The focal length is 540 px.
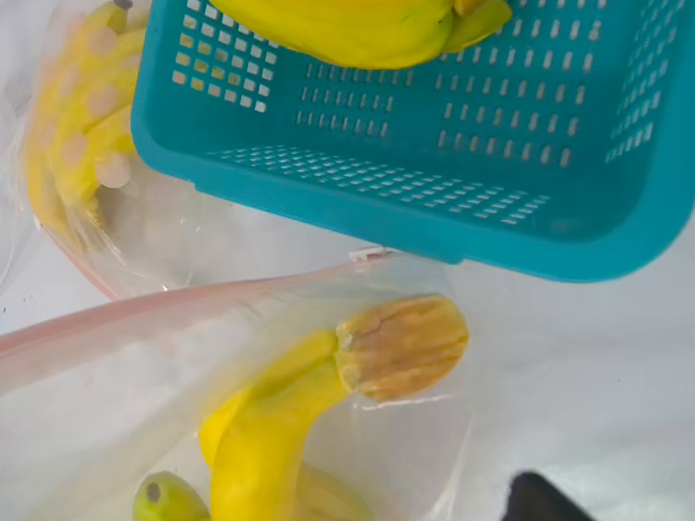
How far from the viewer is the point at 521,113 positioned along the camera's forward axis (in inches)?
12.02

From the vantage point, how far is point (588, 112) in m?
0.292

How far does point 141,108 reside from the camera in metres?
0.292

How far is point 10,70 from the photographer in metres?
0.532

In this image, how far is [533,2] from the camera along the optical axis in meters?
0.303

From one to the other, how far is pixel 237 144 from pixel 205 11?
8.0 centimetres

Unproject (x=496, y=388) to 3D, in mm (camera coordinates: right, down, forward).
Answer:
(75, 61, 315)

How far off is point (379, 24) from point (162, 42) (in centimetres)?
12.5

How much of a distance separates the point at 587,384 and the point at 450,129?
0.139 meters

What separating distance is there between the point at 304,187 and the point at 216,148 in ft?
0.356

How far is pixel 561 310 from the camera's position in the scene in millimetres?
303

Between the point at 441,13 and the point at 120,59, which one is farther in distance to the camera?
the point at 120,59

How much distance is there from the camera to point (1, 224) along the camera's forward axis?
0.528 m

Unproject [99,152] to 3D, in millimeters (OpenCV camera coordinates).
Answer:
(-171, -69, 341)

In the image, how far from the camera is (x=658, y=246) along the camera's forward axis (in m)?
0.192

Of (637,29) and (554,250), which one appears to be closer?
(554,250)

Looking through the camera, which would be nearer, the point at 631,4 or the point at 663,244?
the point at 663,244

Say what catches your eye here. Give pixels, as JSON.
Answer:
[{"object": "zip-top bag", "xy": [73, 380]}, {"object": "banana", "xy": [273, 404]}]
